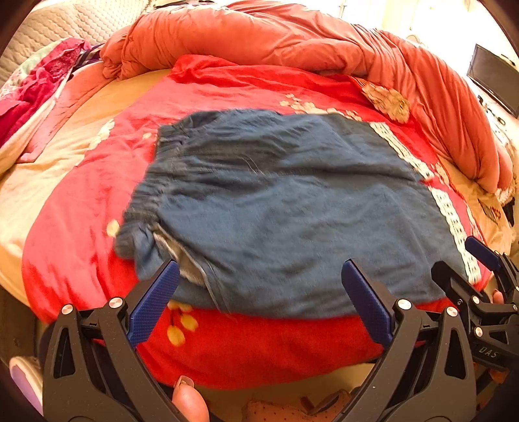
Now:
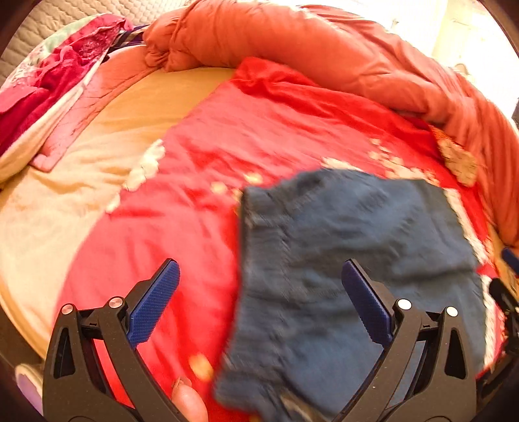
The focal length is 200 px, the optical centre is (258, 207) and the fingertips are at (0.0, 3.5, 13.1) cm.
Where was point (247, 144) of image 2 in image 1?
[170, 109]
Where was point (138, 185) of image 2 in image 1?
[96, 145]
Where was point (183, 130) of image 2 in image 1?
[127, 111]
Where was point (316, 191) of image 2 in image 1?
[213, 123]
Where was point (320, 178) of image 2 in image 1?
[218, 115]
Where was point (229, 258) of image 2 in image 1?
[145, 167]
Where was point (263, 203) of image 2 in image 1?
[169, 131]
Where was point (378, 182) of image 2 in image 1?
[275, 114]
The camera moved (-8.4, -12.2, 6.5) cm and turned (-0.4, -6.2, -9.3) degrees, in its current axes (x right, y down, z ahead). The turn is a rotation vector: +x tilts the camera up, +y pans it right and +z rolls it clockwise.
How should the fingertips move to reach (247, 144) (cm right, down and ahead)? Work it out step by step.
In image 1: (170, 109)
Lens distortion: too large to triangulate
Estimated depth ≈ 26.8 cm
Right of the camera ≈ -1.6 cm
Down from the camera ≈ -8.7 cm
Offset = (right, down, depth) - fingertips = (-1.6, -8.7, 26.8) - (0.0, 3.5, 13.1) = (-1.6, -12.2, 13.7) cm
Between the fingers? no
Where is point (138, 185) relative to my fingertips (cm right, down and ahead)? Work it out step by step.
In image 1: (96, 145)
Lens distortion: too large to triangulate
Estimated depth ≈ 20.8 cm
Right of the camera ≈ -14.5 cm
Down from the camera ≈ -2.6 cm
Offset = (right, down, depth) - fingertips = (-14.5, -2.6, 20.8) - (0.0, 3.5, 13.1) = (-14.5, -6.1, 7.7) cm
Between the fingers? no
